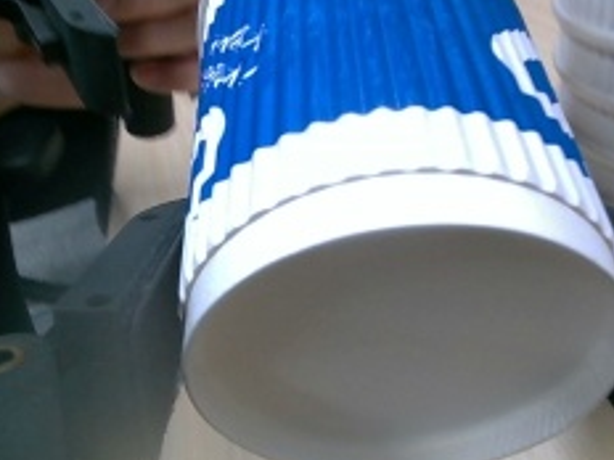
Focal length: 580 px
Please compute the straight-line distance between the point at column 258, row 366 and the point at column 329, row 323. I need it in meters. They're about 0.012 metres apart.
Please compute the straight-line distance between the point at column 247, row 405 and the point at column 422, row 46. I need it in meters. They're about 0.050 metres apart.
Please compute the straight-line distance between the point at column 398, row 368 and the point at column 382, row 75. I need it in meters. They're about 0.036 metres apart.
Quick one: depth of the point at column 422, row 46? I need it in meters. Somewhere near 0.065 metres.
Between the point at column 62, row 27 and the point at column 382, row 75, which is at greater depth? I think the point at column 62, row 27.
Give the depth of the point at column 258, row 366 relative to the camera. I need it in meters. 0.070 metres.
